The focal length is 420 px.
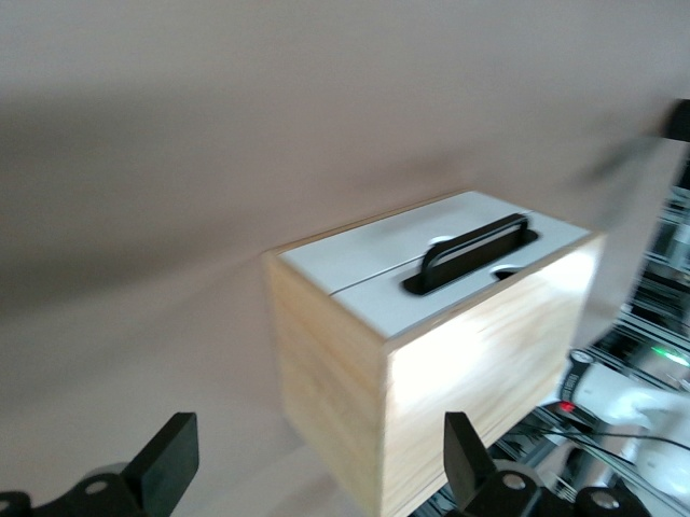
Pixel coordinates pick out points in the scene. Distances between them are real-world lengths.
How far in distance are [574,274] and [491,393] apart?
171 mm

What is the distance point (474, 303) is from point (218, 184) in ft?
0.866

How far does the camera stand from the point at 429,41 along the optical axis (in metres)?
0.485

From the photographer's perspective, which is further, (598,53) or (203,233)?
(598,53)

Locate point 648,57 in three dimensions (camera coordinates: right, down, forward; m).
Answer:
(0.612, -0.420, 0.846)

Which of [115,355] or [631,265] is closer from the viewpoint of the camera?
[115,355]

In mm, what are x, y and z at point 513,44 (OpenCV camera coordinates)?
(230, -305, 577)

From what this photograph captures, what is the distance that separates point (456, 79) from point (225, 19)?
309 mm

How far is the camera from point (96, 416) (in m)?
0.414

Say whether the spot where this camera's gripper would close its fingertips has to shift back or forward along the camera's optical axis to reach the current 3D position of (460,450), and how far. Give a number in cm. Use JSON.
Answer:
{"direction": "back", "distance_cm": 4.1}

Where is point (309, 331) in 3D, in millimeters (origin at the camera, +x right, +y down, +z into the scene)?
(-39, 69, 426)

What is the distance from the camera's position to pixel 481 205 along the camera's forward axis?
23.00 inches

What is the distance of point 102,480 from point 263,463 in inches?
21.86

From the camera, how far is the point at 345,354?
0.376m

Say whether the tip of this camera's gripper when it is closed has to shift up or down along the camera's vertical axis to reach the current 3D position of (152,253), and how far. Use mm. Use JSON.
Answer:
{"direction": "up", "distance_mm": 71}

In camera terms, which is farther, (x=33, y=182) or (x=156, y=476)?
(x=33, y=182)

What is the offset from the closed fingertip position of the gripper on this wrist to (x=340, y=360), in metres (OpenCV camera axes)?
(0.003, 0.028, 0.223)

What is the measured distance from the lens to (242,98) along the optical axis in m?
0.380

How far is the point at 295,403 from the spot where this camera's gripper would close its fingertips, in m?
0.386

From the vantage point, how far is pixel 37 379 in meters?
0.366

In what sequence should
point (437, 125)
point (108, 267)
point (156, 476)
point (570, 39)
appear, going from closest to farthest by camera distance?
point (156, 476), point (108, 267), point (437, 125), point (570, 39)

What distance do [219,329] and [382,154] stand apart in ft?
0.921

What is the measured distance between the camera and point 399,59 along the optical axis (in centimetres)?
46.9

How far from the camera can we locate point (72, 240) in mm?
341

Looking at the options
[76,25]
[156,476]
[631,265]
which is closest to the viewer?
[156,476]

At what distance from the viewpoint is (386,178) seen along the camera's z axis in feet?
1.745

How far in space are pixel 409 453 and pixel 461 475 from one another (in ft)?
0.997
